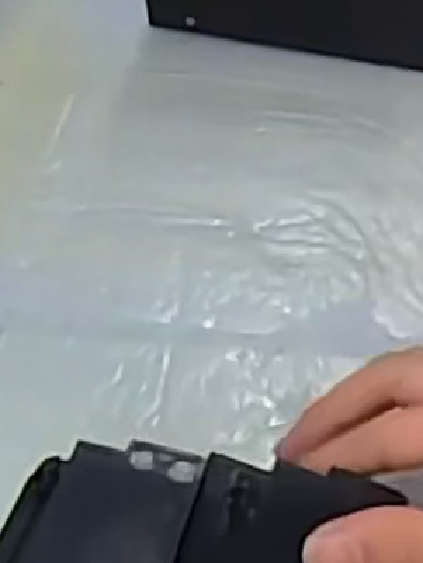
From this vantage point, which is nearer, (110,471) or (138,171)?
(110,471)

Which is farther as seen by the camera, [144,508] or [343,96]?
[343,96]

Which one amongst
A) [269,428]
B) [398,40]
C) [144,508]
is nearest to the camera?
[144,508]

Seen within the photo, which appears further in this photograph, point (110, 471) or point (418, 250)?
point (418, 250)

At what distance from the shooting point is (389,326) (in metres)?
0.426

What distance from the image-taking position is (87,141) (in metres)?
0.504

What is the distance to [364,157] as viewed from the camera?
0.485 m

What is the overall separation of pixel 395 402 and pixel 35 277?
0.612 feet

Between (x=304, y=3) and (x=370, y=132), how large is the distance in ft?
0.238

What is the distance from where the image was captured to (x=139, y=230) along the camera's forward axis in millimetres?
469

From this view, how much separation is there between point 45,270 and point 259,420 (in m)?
0.122

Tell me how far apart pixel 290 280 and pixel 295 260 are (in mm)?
11

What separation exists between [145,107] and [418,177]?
0.458ft

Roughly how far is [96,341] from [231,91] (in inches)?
6.12

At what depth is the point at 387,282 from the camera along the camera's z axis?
17.33 inches

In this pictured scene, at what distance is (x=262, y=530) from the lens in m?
0.321

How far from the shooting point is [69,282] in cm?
45.4

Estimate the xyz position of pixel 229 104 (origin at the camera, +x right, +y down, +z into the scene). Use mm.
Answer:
(9, -88, 513)

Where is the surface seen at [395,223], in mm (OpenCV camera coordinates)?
(81, -25, 457)

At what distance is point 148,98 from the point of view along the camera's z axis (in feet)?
1.700

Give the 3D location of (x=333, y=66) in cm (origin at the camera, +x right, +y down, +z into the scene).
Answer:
(6.2, -10.9, 52.1)

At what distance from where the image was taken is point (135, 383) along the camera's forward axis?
42.2 centimetres

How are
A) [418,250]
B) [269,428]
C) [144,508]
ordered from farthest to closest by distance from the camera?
1. [418,250]
2. [269,428]
3. [144,508]
